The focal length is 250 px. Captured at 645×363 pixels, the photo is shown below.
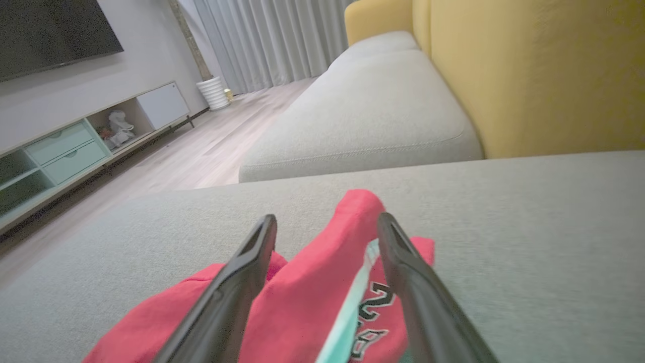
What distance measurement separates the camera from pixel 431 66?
3.056 ft

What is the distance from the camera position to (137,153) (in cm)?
251.1

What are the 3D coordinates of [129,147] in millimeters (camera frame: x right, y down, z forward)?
(-1687, -471, 2122)

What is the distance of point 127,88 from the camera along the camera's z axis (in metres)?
2.45

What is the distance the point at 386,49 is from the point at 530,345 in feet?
5.52

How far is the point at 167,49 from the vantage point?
2876 millimetres

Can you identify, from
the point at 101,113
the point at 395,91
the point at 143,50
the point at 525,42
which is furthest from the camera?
the point at 143,50

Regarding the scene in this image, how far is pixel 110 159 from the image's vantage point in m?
1.95

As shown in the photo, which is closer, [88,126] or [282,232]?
[282,232]

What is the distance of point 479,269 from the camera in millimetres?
186

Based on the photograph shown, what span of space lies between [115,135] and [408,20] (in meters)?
2.83

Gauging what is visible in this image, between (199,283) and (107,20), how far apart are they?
329.1 cm

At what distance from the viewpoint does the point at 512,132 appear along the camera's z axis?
1.334 ft

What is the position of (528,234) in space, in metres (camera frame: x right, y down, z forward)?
(0.170, 0.027, 0.200)

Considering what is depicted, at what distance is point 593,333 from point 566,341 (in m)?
0.02

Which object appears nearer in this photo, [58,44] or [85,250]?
[85,250]

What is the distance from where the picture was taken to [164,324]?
0.465 ft

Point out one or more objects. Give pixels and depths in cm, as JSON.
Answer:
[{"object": "low TV cabinet", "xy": [65, 151], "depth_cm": 167.3}, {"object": "garment", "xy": [312, 283], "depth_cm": 13.5}]
